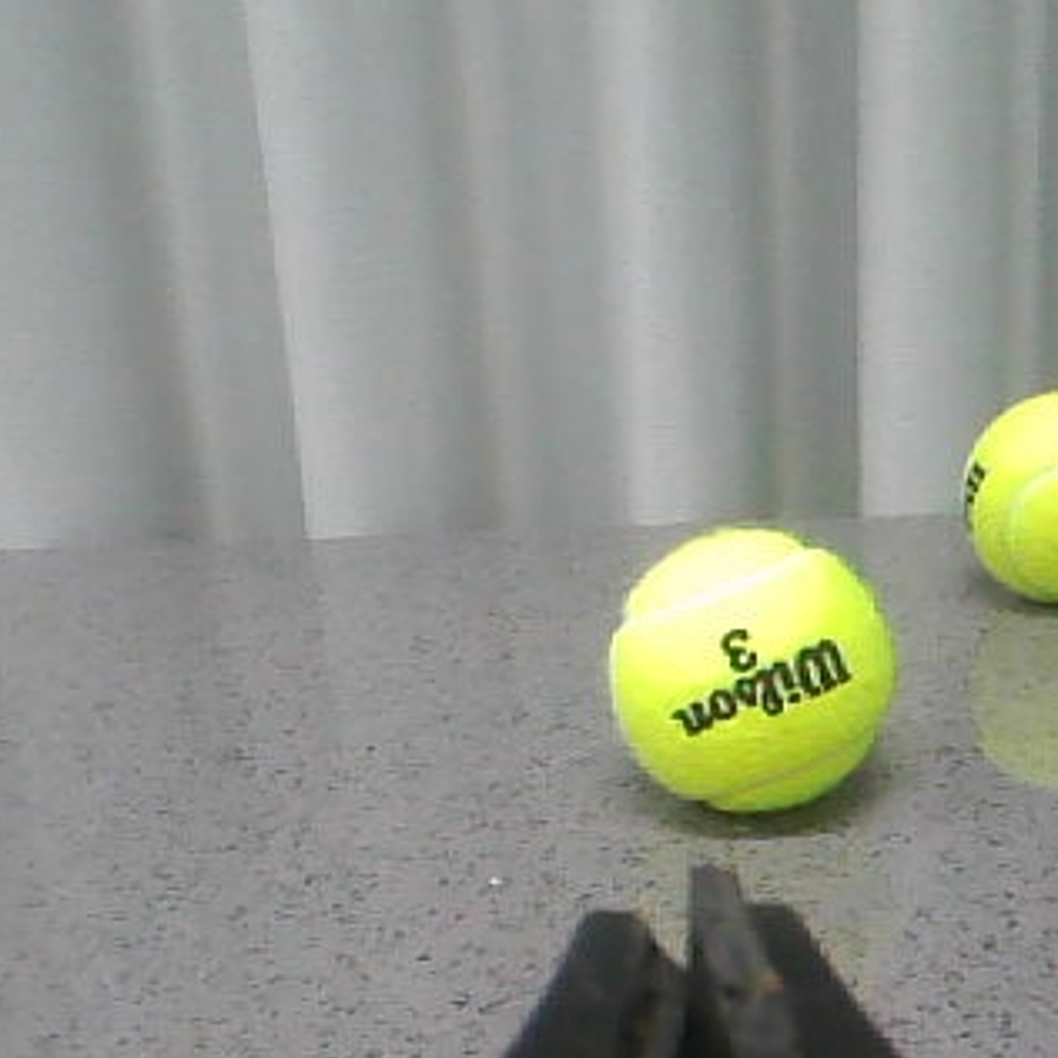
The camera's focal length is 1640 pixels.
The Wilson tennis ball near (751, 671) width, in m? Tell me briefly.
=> Around 0.07m across.
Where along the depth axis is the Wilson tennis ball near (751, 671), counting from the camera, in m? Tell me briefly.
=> Depth: 0.37m.
